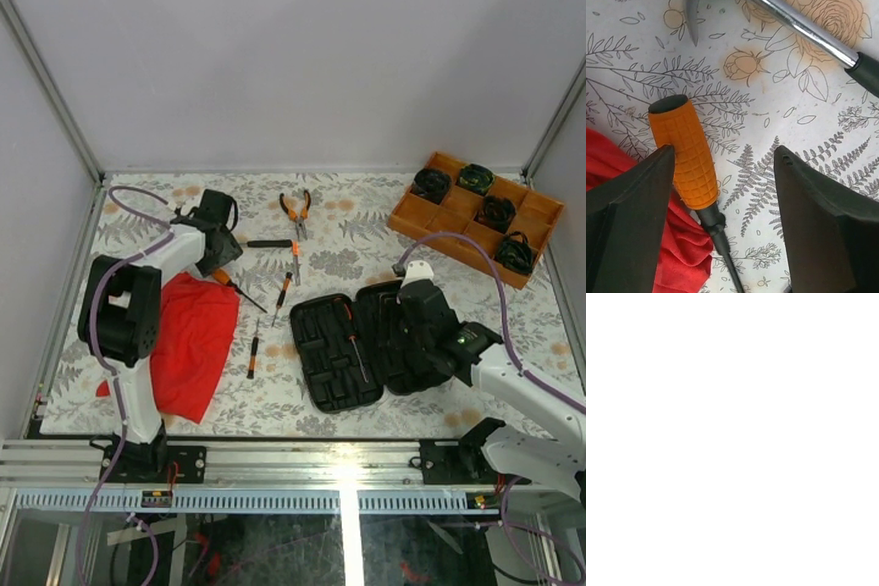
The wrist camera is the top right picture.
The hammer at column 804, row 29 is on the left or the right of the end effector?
That's right.
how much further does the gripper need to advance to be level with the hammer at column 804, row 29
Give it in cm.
5.1cm in the pointing direction.
